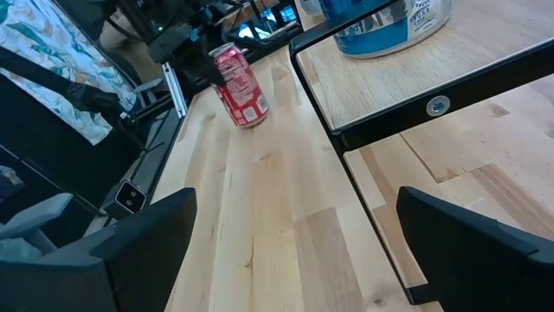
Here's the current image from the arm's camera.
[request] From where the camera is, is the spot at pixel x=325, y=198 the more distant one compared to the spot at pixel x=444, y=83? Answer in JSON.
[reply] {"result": true}
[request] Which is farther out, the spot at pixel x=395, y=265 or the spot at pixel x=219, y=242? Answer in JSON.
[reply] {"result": "spot at pixel x=219, y=242"}
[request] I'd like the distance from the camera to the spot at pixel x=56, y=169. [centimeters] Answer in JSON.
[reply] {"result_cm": 214.1}
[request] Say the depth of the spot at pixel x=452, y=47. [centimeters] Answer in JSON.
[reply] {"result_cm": 10.8}
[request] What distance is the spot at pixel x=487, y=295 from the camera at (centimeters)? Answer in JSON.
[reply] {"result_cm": 6.7}
